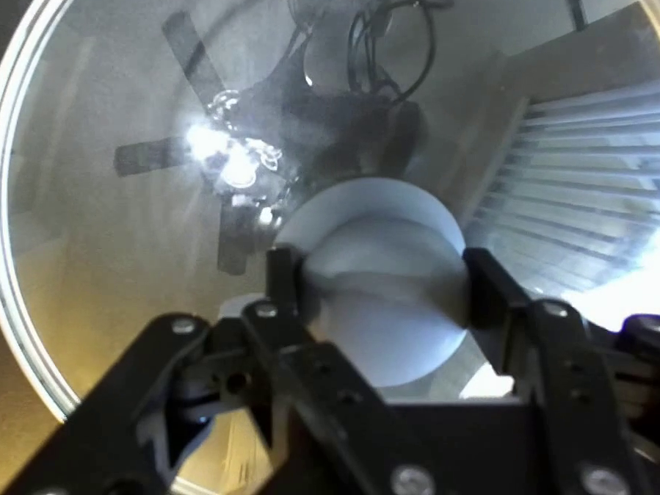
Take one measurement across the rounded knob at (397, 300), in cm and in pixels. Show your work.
Real size ≈ 4.7 cm
Opposite edges: (331, 234), (451, 354)
Size in pixels = sqrt((451 - 331)^2 + (354 - 234)^2) = 170 px
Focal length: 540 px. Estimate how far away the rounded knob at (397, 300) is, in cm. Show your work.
Depth = focal length * real size / size in pixels = 540 * 4.7 / 170 = 14.9 cm
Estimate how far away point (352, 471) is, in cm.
7.3
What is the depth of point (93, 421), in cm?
9.0
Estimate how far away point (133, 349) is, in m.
0.11
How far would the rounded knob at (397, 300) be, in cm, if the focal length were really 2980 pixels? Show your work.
Depth = focal length * real size / size in pixels = 2980 * 4.7 / 170 = 82.4 cm
